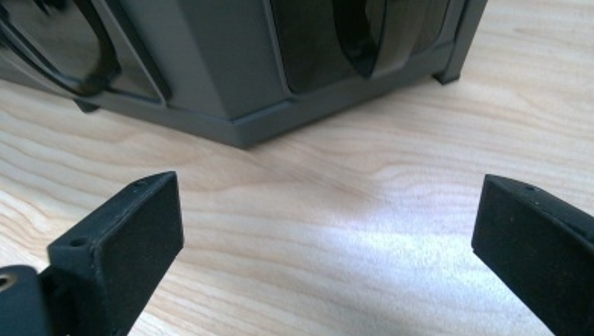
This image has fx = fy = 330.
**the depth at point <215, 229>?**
18.4 cm.

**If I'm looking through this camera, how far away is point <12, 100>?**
Roughly 26.7 cm.

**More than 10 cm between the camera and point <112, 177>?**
yep

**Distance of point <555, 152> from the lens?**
That's 19.1 cm.

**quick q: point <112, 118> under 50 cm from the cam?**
yep

